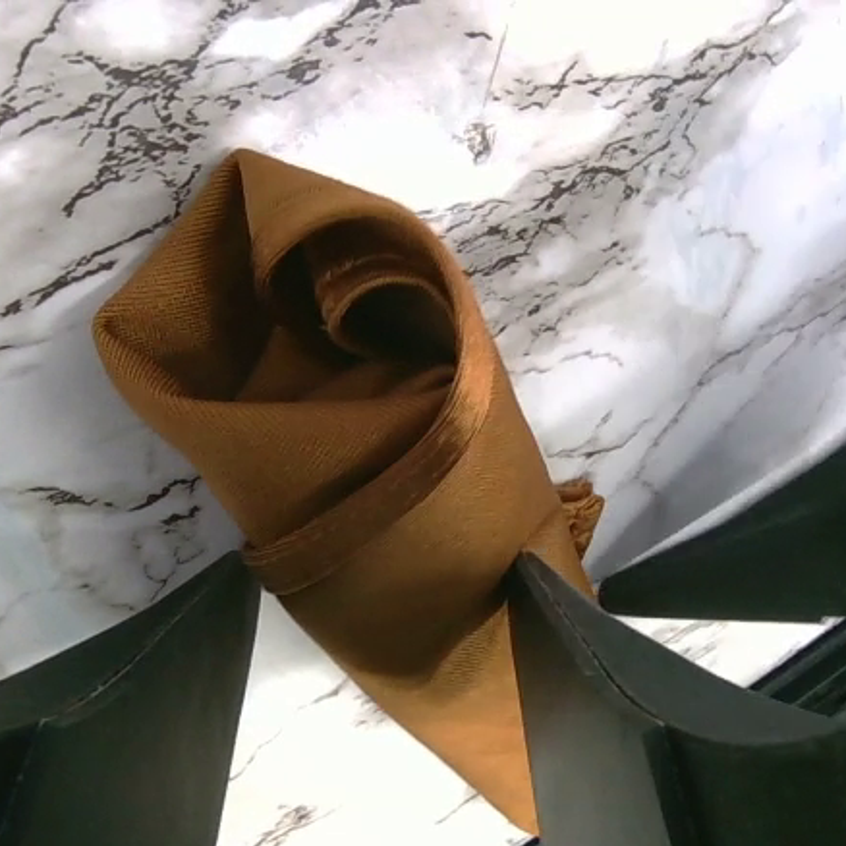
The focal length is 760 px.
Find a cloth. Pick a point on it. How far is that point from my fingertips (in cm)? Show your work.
Where the fingertips would meet: pixel (380, 568), depth ≈ 14.9 cm
Cloth: pixel (298, 337), depth ≈ 12.4 cm
Ahead = object depth - fingertip depth = 12.4 - 14.9 = -2.5 cm
Right of the fingertips ≈ -1.2 cm
Down from the fingertips ≈ -4.1 cm
Total distance = √(ahead² + right² + down²) = √((-2.5)² + (-1.2)² + (-4.1)²) = 4.9 cm
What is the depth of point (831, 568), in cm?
19.0
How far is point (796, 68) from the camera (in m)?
0.157
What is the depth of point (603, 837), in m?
0.078
